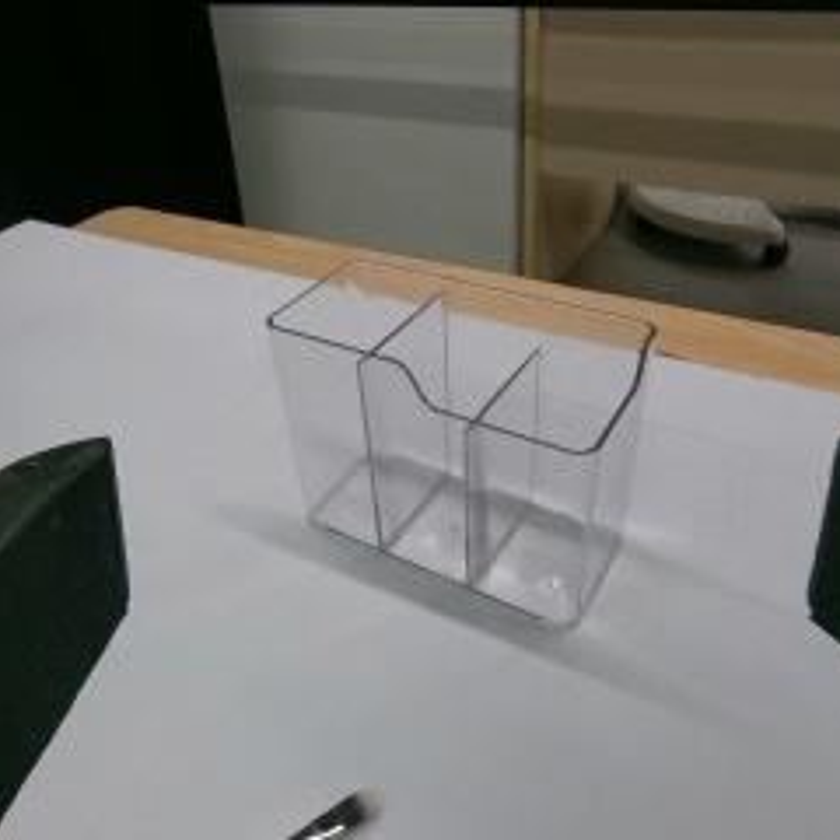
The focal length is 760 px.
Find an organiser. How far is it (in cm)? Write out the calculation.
Location: (463, 386)
Edges: (414, 566), (475, 286)
Apparent span = √((475 − 414)² + (566 − 286)²) = 287 px
Physical span ≈ 11.3 cm
Distance from the camera = focal length × physical span ÷ apparent span = 760 × 11.3 ÷ 287 = 29.9 cm
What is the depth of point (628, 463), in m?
0.27
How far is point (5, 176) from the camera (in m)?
1.39
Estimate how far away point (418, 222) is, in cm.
168.1
